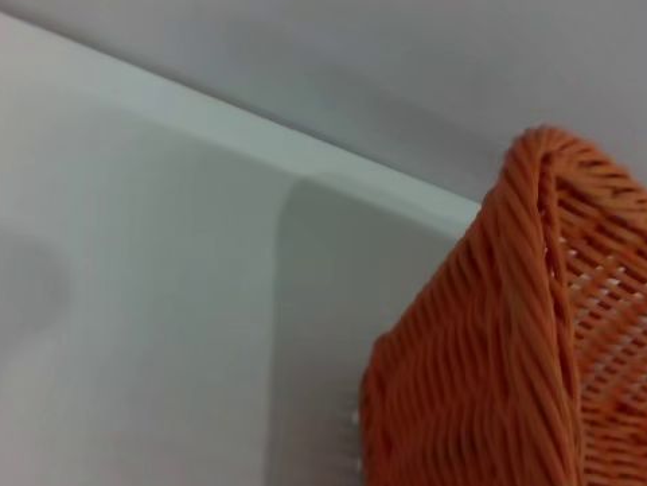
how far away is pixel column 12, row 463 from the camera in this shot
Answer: 0.212 metres.
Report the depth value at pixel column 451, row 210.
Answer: 0.372 metres.
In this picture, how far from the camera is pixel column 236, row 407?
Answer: 0.256 metres.
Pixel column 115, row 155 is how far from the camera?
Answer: 0.276 metres.
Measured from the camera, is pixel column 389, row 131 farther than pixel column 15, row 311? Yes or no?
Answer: Yes.
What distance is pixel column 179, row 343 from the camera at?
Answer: 0.255 metres.
